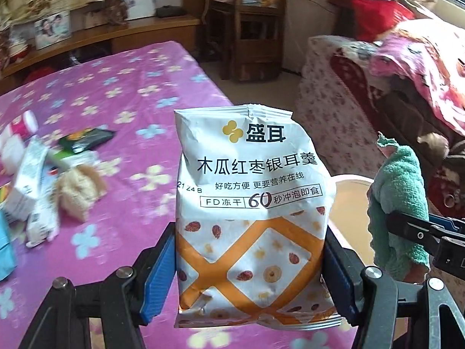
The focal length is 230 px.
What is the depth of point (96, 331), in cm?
14.2
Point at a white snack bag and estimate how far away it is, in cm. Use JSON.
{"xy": [252, 209], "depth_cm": 10.0}
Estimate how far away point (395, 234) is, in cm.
15.4
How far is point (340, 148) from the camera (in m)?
0.87
